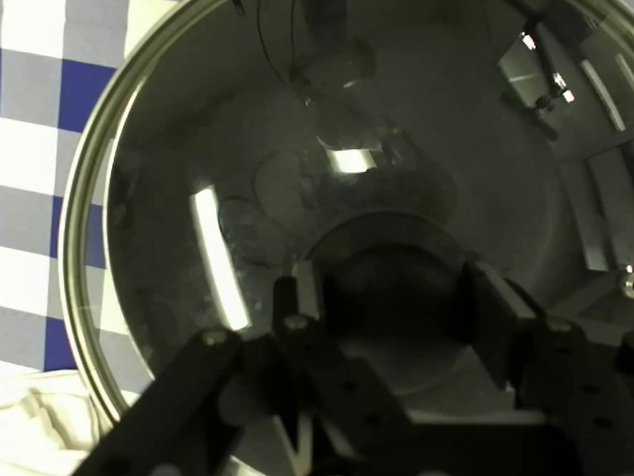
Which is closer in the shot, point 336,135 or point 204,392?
point 204,392

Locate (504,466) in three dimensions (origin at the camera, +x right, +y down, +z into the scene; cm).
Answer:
(3.1, 3.7, 8.8)

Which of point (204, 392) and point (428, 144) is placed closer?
point (204, 392)

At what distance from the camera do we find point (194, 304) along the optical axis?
212mm

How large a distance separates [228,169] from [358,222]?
6.3 centimetres

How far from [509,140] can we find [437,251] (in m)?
0.069

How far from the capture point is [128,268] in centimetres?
21.3

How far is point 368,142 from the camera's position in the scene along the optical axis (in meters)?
0.202

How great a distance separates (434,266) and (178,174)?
10.8 centimetres

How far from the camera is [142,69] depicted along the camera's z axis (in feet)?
0.651

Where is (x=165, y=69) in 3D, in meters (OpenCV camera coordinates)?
(-0.058, -0.064, 0.199)

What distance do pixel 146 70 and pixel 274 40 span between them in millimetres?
50

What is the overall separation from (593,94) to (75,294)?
0.693 feet

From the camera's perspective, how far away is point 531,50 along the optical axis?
0.637ft

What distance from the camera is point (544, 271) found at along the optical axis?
0.208 metres

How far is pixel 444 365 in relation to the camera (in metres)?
0.156

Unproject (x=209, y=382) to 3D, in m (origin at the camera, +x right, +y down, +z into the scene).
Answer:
(-0.021, 0.028, 0.102)

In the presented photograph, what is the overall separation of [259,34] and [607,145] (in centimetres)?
13.4

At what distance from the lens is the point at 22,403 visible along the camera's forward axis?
1.170ft

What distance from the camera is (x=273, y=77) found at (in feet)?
0.652

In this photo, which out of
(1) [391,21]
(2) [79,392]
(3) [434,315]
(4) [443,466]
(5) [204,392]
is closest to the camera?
(4) [443,466]

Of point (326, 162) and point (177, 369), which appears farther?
point (326, 162)

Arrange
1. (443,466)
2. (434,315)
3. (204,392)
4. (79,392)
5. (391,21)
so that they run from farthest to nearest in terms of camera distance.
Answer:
(79,392), (391,21), (434,315), (204,392), (443,466)
